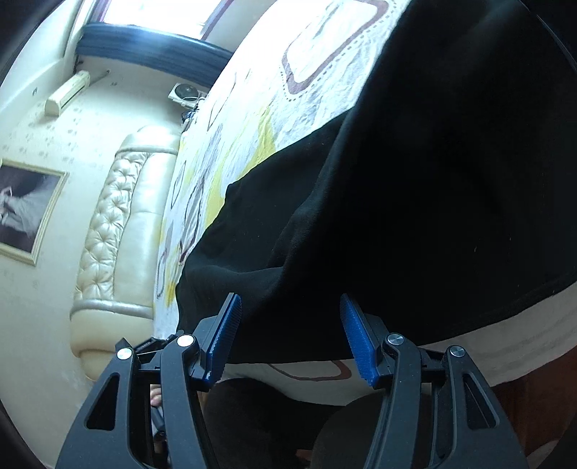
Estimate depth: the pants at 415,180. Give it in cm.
10.5 cm
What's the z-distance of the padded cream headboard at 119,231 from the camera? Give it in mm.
1070 mm
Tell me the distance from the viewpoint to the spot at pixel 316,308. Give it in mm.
142 mm
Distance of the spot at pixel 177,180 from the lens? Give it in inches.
43.1 in
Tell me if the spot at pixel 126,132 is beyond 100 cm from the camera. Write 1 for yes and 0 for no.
1
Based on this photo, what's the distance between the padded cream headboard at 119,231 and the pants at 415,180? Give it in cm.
149.2 cm
